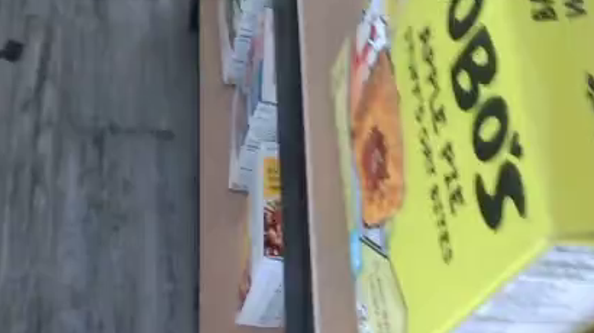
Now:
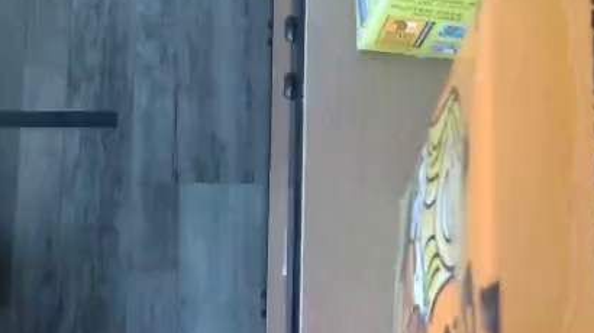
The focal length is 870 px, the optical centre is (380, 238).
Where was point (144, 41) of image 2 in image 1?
[69, 309]
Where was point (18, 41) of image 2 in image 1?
out of view
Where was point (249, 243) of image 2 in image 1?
out of view
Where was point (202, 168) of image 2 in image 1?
out of view
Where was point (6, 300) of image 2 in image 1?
out of view
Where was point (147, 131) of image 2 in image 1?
out of view
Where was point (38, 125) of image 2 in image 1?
out of view
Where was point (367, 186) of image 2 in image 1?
out of view
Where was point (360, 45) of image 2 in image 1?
out of view
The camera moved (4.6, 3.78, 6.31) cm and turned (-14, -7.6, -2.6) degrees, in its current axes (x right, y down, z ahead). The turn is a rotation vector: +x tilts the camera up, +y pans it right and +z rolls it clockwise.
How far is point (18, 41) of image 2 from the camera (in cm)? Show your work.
In image 1: out of view, so can't triangulate
Depth by eye ≈ 98.5 cm
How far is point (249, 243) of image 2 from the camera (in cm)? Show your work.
In image 1: out of view, so can't triangulate
Depth by eye ≈ 97.1 cm
